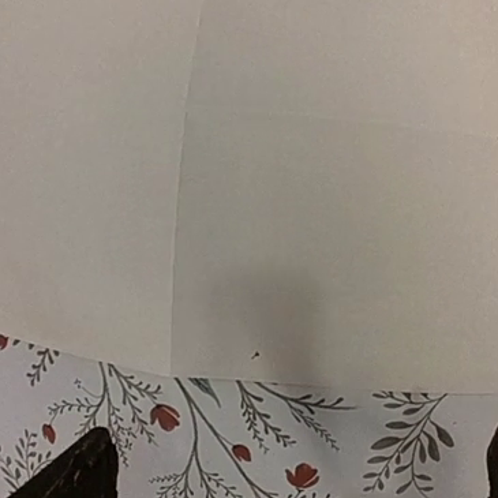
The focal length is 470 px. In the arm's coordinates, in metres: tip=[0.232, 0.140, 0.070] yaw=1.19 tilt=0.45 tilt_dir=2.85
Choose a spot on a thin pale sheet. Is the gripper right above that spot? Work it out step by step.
Thin pale sheet: at (339, 238)
Spot straight below the gripper: (309, 365)
Gap right in the image ≈ 0.011 m
Gap up in the image ≈ 0.045 m
Image right, in the arm's axes = (cos(yaw), sin(yaw)) = (cos(1.19), sin(1.19)) = (0.372, 0.928)
Image up, in the arm's axes = (-sin(yaw), cos(yaw)) = (-0.928, 0.372)
Move = gap right × image right + gap up × image up = 0.011 × (0.372, 0.928) + 0.045 × (-0.928, 0.372) = (-0.038, 0.027) m
Goal = tip + move = (0.232, 0.140) + (-0.038, 0.027) = (0.194, 0.167) m
Length of the move = √((-0.038)² + 0.027²) = 0.047 m
Lined up (within 0.02 m)? 0.047 ≥ 0.02, so no
